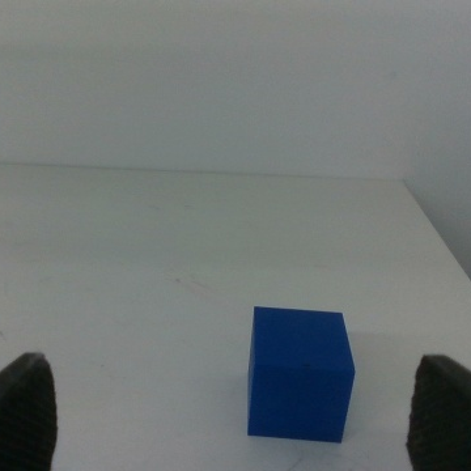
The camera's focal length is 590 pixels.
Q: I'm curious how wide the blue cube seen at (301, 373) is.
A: Approx. 0.051 meters.
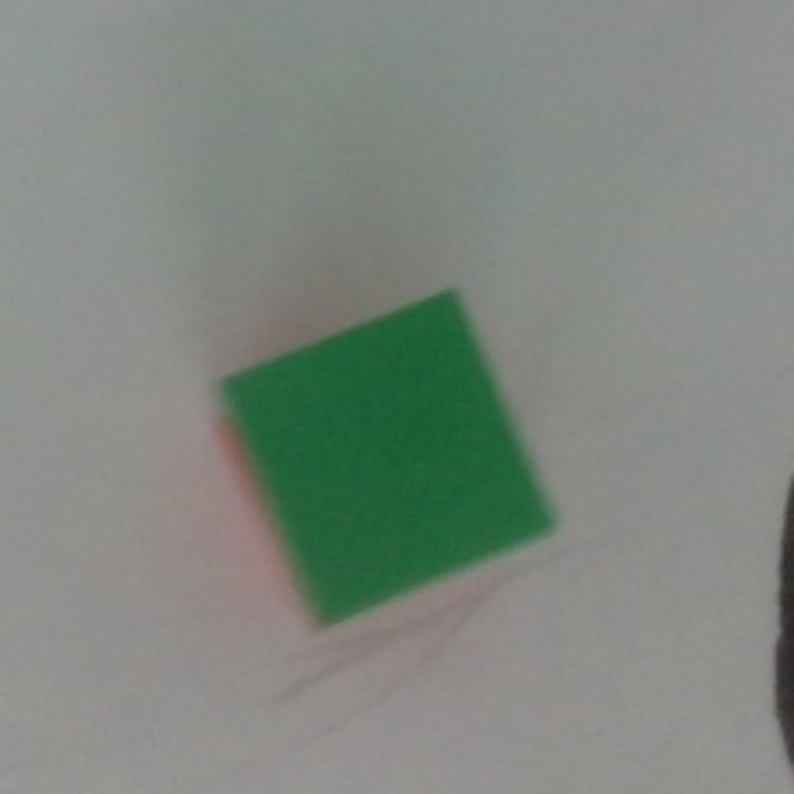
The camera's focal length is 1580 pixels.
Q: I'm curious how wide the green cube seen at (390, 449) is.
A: Approx. 0.047 meters.
